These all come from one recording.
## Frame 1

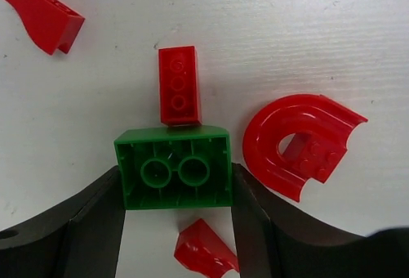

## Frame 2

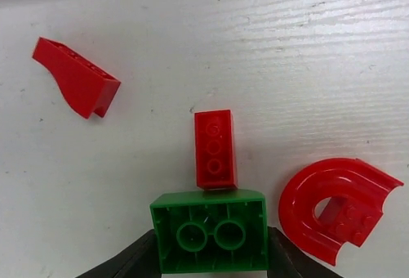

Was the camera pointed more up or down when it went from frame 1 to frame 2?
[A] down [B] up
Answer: [B]
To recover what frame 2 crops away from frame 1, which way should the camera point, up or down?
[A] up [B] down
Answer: [B]
